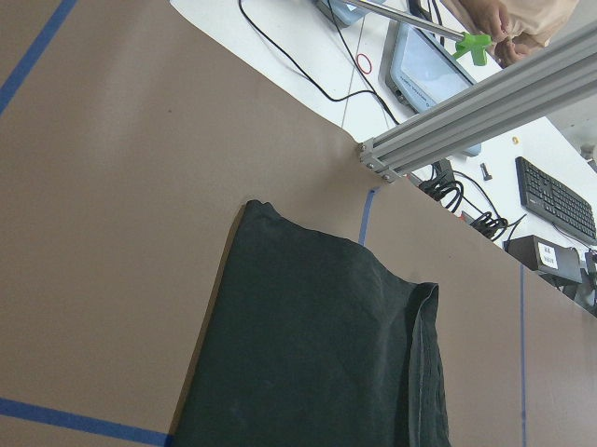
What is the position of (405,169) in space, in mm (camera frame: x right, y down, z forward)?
(142, -77, 581)

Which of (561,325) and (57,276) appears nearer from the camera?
(57,276)

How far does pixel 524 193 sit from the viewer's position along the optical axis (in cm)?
110.6

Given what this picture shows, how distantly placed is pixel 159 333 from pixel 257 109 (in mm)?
274

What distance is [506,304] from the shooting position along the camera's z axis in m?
0.740

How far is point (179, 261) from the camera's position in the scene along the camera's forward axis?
0.402 m

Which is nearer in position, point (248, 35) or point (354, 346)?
point (354, 346)

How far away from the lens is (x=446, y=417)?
553 mm

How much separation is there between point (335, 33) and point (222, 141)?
45.9 cm

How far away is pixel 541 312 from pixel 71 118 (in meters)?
0.823

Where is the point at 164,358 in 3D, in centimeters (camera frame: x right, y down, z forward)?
(-11.5, 11.3, 37.1)

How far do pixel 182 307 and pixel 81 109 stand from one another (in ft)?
0.646

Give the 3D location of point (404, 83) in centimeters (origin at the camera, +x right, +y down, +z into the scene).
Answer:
(20.8, -28.2, 85.5)

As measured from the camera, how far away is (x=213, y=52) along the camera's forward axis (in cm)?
48.6

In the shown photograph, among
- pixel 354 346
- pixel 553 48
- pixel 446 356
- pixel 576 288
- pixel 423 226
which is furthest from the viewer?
pixel 576 288

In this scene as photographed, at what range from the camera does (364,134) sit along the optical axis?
30.92 inches

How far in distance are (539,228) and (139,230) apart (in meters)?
1.074

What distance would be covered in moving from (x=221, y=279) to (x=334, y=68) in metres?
0.512

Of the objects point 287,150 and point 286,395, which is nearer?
point 286,395

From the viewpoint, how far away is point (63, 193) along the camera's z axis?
35.5cm

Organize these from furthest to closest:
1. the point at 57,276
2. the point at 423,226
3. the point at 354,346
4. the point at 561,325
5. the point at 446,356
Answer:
the point at 561,325 → the point at 423,226 → the point at 446,356 → the point at 354,346 → the point at 57,276

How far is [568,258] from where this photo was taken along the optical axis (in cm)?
104.1

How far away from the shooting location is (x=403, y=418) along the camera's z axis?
52.0 centimetres
